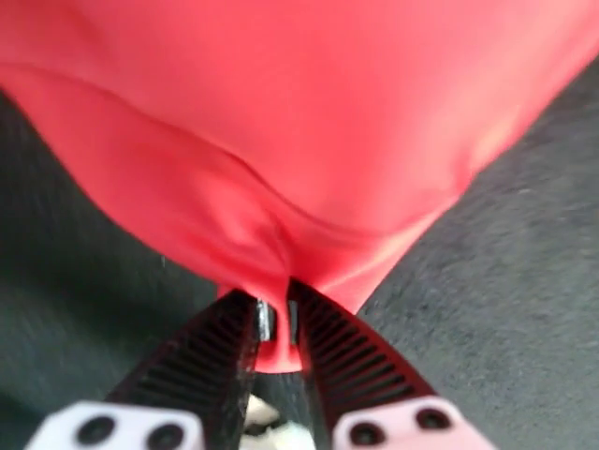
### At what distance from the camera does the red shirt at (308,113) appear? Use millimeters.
121 mm

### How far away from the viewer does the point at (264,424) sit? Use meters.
0.217 m

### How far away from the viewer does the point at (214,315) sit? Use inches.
4.3 in

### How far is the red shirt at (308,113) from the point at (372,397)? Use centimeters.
7.6 cm

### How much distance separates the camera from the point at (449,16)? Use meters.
0.104 m

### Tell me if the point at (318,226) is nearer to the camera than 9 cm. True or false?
false

